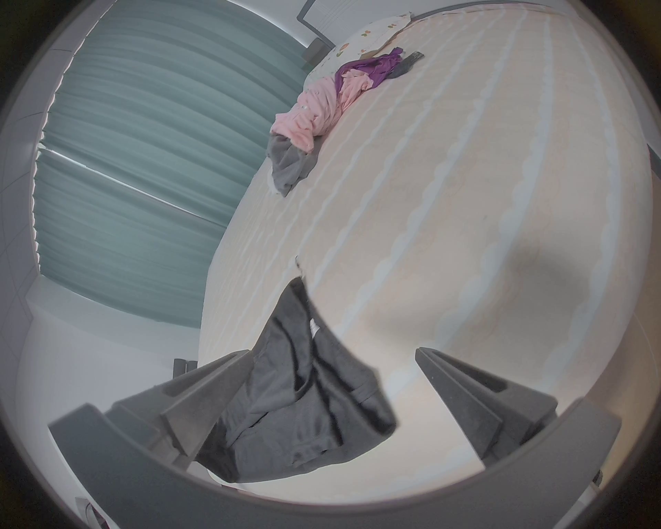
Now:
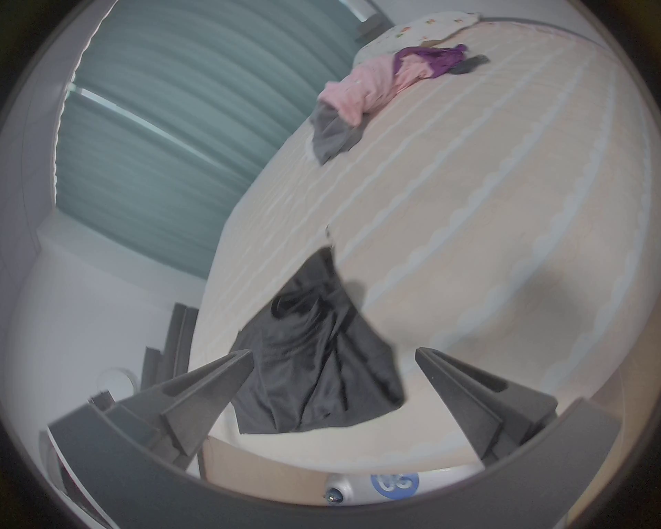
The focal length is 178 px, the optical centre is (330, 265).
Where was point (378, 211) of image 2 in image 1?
[338, 231]
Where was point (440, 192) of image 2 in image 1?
[394, 197]
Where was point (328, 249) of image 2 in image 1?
[300, 280]
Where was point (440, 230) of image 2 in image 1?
[400, 236]
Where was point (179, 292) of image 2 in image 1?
[175, 347]
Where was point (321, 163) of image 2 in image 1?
[284, 194]
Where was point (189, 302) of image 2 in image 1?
[187, 356]
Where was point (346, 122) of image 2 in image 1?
[300, 149]
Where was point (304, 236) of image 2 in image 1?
[277, 270]
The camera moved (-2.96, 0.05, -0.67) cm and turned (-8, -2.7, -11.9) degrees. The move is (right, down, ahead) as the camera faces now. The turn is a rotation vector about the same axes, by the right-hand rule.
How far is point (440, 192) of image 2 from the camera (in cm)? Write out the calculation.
Match in image 1: (394, 197)
Lens distortion: too large to triangulate
Depth by eye ≈ 16.9 cm
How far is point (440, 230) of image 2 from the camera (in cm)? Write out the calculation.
Match in image 1: (400, 236)
Lens distortion: too large to triangulate
Depth by eye ≈ 15.8 cm
